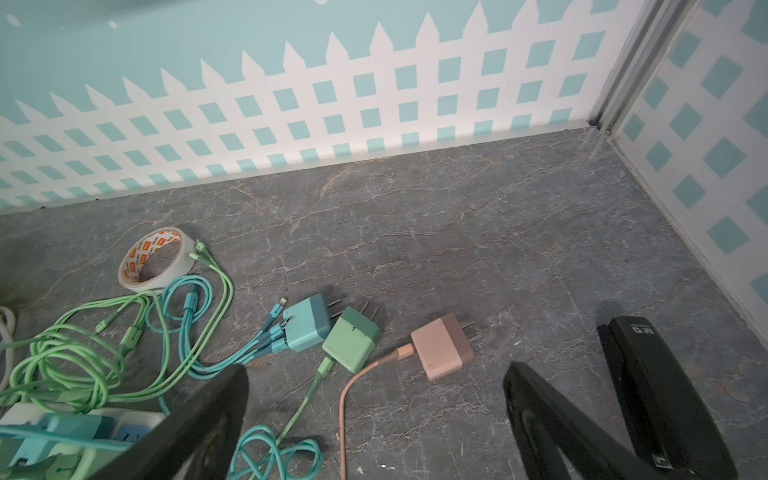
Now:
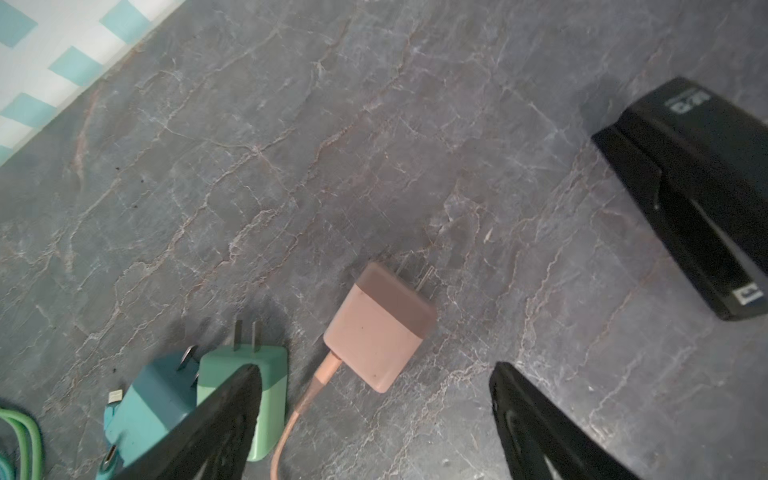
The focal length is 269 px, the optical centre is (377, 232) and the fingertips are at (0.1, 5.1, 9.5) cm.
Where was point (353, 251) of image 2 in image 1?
[439, 307]
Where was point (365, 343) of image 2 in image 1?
[433, 346]
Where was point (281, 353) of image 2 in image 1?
[379, 332]
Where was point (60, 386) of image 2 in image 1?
[255, 280]
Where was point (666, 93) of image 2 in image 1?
[633, 320]
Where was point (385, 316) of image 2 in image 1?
[449, 340]
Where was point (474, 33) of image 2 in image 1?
[550, 243]
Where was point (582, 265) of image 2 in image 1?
[567, 390]
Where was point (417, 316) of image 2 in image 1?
[465, 354]
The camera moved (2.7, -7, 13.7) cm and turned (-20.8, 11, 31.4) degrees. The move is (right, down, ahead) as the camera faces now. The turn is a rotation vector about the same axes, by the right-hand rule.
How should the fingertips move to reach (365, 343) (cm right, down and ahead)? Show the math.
In image 1: (433, 346)
Lens distortion: small
Corrected for the turn = (433, 346) rotated by (20.8, -11, -31.4) degrees = (402, 217)
Parallax in y = 217 − 343 = -126 px
Pixels from centre = 217 − 232 = -15 px
Depth = (focal length × move down − pixels from centre × move ahead) / parallax = (269 × (-7) − (-15) × 13.7) / (-126) = (-1883 − (-205.5)) / (-126) = -1677.5 / (-126) = 13.3 cm
Right of the camera ≈ -0.6 cm
Down from the camera ≈ 5.1 cm
Offset = (right, down, depth) − fingertips = (-0.6, 5.1, 13.3) − (0.1, 5.1, 9.5) = (-0.7, 0.0, 3.8) cm
Between the fingers? no
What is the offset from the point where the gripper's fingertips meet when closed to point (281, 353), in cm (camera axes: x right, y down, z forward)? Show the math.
In image 1: (379, 332)
Lens distortion: small
Corrected for the turn = (379, 332) rotated by (20.8, -11, -31.4) degrees = (354, 233)
Parallax in y = 233 − 353 = -120 px
Pixels from centre = 233 − 232 = 1 px
Depth = (focal length × move down − pixels from centre × move ahead) / parallax = (269 × (-7) − 1 × 13.7) / (-120) = (-1883 − 13.7) / (-120) = -1896.7 / (-120) = 15.8 cm
Right of the camera ≈ -5.6 cm
Down from the camera ≈ 6.6 cm
Offset = (right, down, depth) − fingertips = (-5.6, 6.6, 15.8) − (0.1, 5.1, 9.5) = (-5.7, 1.5, 6.3) cm
Between the fingers? no
